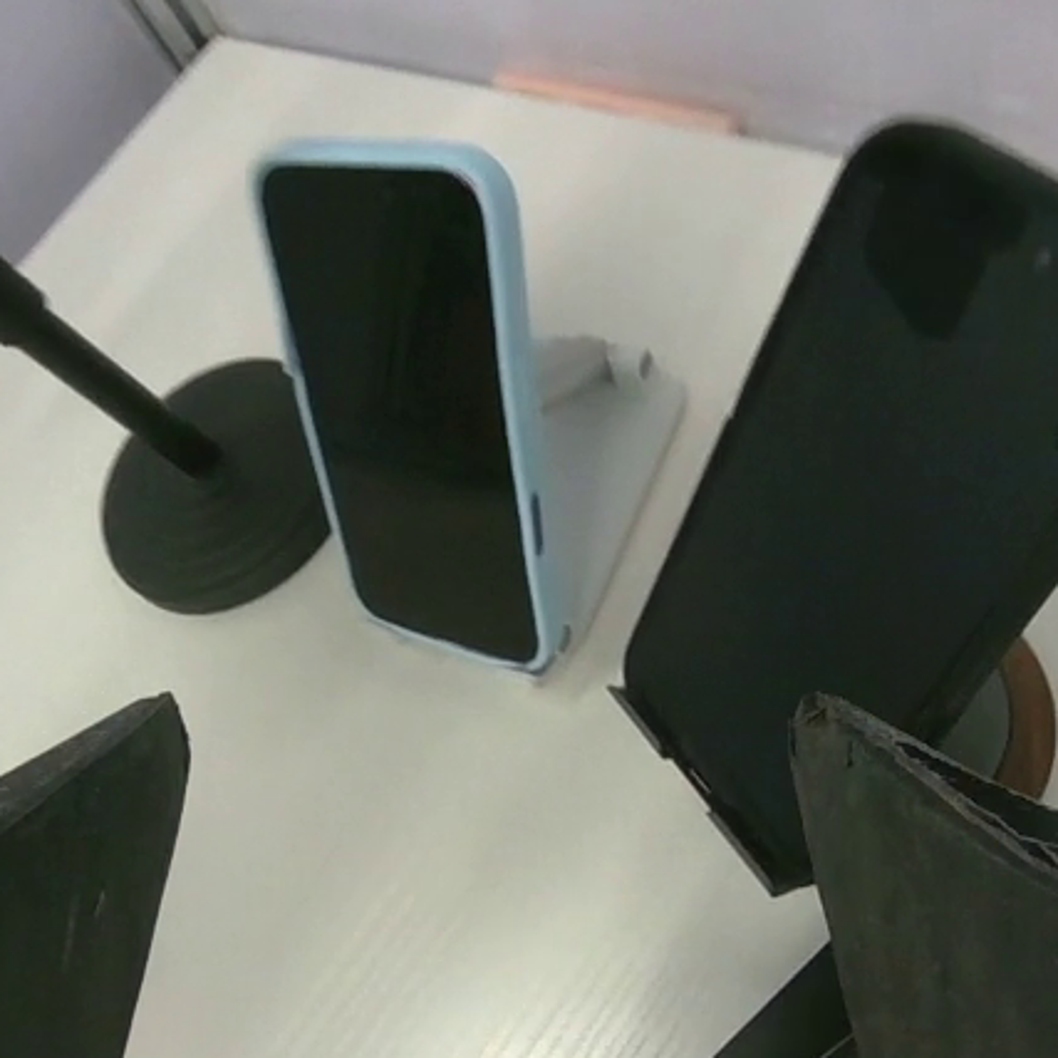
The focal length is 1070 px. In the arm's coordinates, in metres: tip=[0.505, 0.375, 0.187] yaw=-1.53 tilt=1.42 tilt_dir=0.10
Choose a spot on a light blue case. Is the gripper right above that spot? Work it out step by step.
Light blue case: pixel (454, 159)
Going straight down, the gripper lands at: (702, 959)
Error right in the image ≈ -0.014 m
Error up in the image ≈ 0.142 m
Image right, in the arm's axes = (cos(yaw), sin(yaw)) = (cos(-1.53), sin(-1.53)) = (0.041, -0.999)
Image up, in the arm's axes = (-sin(yaw), cos(yaw)) = (0.999, 0.041)
Move = error right × image right + error up × image up = -0.014 × (0.041, -0.999) + 0.142 × (0.999, 0.041) = (0.141, 0.020) m
Goal = tip + move = (0.505, 0.375) + (0.141, 0.020) = (0.646, 0.395) m
Distance to move = √(0.141² + 0.020²) = 0.142 m
Lined up (within 0.02 m)? 0.142 ≥ 0.02, so no
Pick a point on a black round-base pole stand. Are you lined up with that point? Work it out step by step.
Black round-base pole stand: pixel (214, 533)
Going straight down, the gripper lands at: (702, 959)
Error right in the image ≈ -0.166 m
Error up in the image ≈ 0.163 m
Image right, in the arm's axes = (cos(yaw), sin(yaw)) = (cos(-1.53), sin(-1.53)) = (0.041, -0.999)
Image up, in the arm's axes = (-sin(yaw), cos(yaw)) = (0.999, 0.041)
Move = error right × image right + error up × image up = -0.166 × (0.041, -0.999) + 0.163 × (0.999, 0.041) = (0.156, 0.173) m
Goal = tip + move = (0.505, 0.375) + (0.156, 0.173) = (0.661, 0.548) m
Distance to move = √(0.156² + 0.173²) = 0.233 m
Lined up (within 0.02 m)? 0.233 ≥ 0.02, so no
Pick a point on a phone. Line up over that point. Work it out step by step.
Phone: pixel (390, 211)
Going straight down, the gripper lands at: (702, 959)
Error right in the image ≈ -0.034 m
Error up in the image ≈ 0.145 m
Image right, in the arm's axes = (cos(yaw), sin(yaw)) = (cos(-1.53), sin(-1.53)) = (0.041, -0.999)
Image up, in the arm's axes = (-sin(yaw), cos(yaw)) = (0.999, 0.041)
Move = error right × image right + error up × image up = -0.034 × (0.041, -0.999) + 0.145 × (0.999, 0.041) = (0.143, 0.040) m
Goal = tip + move = (0.505, 0.375) + (0.143, 0.040) = (0.648, 0.415) m
Distance to move = √(0.143² + 0.040²) = 0.148 m
Lined up before moving (within 0.02 m)? 0.148 ≥ 0.02, so no
